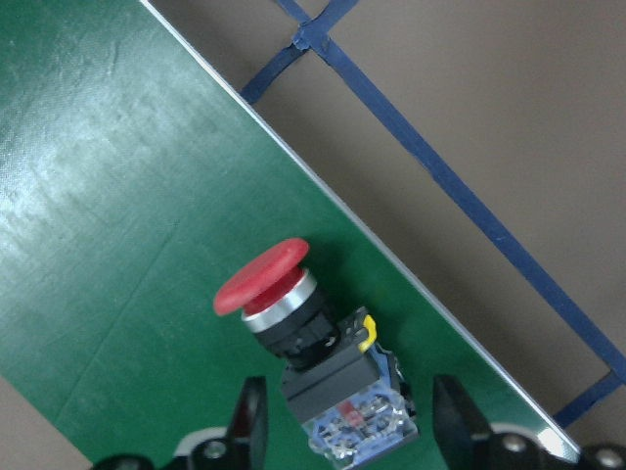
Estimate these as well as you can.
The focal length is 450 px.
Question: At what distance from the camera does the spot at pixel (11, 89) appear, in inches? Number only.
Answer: 6.7

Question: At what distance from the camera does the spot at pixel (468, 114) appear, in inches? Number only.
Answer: 9.0

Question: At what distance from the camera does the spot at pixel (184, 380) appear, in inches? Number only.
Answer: 7.2

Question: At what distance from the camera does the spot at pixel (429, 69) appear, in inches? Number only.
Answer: 8.9

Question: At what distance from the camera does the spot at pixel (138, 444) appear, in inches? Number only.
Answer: 7.4

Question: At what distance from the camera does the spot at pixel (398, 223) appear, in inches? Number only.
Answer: 9.4

